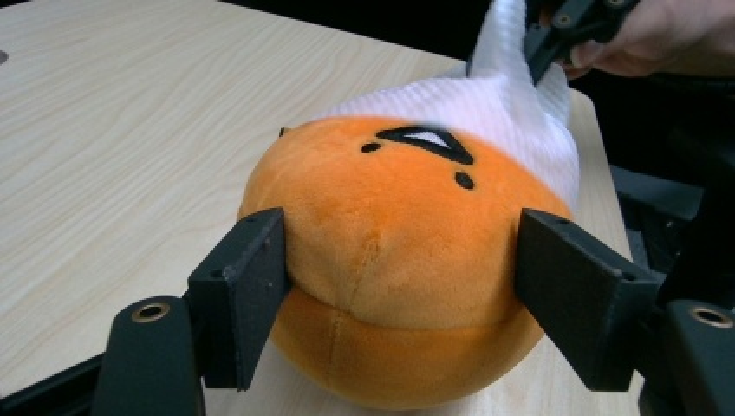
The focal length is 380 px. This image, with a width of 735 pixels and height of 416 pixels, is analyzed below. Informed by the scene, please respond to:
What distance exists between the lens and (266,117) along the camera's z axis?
0.29 m

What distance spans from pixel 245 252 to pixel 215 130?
22.8 cm

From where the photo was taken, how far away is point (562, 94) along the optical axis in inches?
7.46

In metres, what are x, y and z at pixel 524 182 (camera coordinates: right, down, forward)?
(0.046, -0.007, 0.111)

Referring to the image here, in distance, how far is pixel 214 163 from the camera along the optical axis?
0.811ft

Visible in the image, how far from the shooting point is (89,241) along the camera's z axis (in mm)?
193

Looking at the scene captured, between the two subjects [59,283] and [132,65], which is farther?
[132,65]

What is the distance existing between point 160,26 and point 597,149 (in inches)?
17.35

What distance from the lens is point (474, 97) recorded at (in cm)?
14.4

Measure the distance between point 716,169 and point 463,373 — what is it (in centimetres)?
28.7

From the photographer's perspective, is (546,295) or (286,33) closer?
(546,295)

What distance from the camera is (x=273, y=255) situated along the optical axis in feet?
0.28

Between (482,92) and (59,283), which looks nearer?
(482,92)

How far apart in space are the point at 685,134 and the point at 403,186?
0.32m

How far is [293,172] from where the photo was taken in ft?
0.33

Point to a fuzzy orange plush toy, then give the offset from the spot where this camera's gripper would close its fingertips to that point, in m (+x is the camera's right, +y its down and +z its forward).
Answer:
(390, 260), offset (-0.004, 0.010, -0.025)

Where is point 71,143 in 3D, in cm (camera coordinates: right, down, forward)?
(-19.4, -4.3, 24.5)

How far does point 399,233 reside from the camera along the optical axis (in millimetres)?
100
